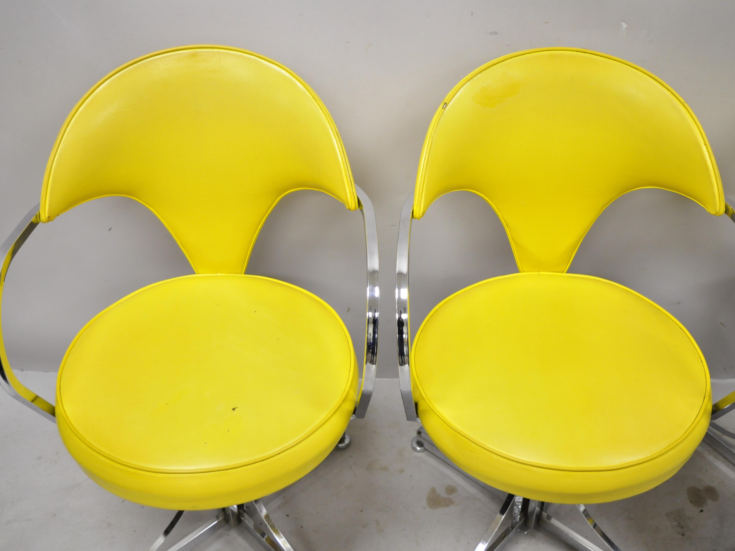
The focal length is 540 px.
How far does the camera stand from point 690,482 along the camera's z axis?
4.65 ft

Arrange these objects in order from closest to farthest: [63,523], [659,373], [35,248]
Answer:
[659,373] → [63,523] → [35,248]

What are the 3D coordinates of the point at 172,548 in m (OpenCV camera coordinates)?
(-0.44, 0.62, 1.23)

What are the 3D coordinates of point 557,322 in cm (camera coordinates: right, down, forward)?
(40, 10, 114)

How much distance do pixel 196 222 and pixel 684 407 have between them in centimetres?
107

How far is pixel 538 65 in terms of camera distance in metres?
1.14

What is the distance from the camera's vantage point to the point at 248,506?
1.36 m

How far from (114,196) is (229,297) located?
1.62 feet

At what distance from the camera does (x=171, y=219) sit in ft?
4.24

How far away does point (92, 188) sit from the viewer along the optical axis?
1192mm

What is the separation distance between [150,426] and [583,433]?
28.0 inches

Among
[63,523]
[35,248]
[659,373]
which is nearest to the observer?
[659,373]

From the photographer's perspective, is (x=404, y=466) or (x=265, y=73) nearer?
(x=265, y=73)

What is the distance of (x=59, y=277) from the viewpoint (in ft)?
5.40

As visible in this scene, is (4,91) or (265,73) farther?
(4,91)

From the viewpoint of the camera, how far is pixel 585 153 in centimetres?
120

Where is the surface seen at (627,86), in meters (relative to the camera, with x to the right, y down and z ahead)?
(0.54, -0.40, 1.13)

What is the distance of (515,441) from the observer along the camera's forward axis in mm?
878

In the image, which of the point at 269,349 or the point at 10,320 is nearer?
the point at 269,349

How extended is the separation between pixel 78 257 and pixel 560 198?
1346 mm

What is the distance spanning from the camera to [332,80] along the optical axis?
1323mm

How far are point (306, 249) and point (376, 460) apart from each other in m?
0.62

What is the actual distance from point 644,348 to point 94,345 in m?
1.08
